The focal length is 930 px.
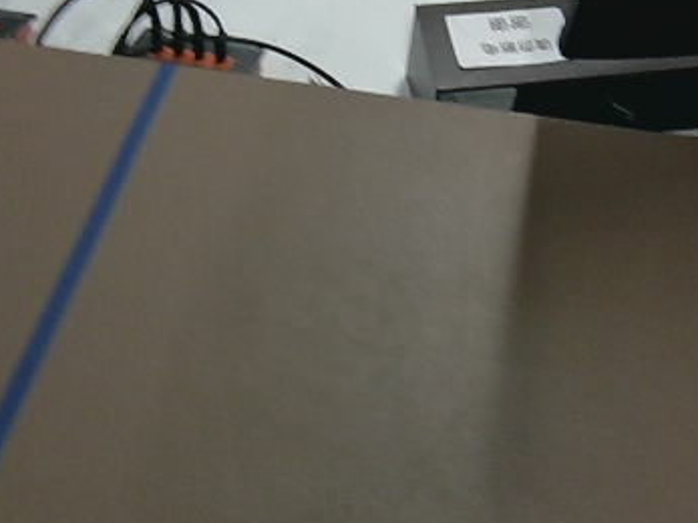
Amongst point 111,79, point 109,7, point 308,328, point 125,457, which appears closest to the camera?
point 125,457

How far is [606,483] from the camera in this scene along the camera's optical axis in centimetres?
37.7

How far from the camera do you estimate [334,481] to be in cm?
36.0

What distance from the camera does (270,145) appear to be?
1.336 feet

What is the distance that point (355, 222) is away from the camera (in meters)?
0.40

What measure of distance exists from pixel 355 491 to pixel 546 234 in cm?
14.1

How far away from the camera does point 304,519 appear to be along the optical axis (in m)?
0.35

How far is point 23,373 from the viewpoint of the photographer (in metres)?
0.36

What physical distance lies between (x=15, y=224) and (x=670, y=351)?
279 mm

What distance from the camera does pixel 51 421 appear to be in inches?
13.82

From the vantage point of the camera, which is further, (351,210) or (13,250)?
(351,210)

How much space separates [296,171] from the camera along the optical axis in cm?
40.5

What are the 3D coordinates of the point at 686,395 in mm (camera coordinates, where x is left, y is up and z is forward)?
(-143, -57, 397)

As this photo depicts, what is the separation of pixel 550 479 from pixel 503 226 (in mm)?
109

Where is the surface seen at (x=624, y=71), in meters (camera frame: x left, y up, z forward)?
(-0.138, 0.095, 0.454)

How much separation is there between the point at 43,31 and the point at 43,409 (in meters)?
0.31

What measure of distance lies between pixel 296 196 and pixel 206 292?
0.06 meters

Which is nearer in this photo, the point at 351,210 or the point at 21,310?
the point at 21,310

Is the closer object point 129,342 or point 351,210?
point 129,342

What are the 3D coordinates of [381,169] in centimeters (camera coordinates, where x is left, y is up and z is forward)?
(-1.4, 4.1, 41.2)

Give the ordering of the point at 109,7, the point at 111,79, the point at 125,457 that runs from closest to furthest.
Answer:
the point at 125,457
the point at 111,79
the point at 109,7

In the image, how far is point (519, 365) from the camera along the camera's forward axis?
389 mm

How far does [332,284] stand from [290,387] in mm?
46
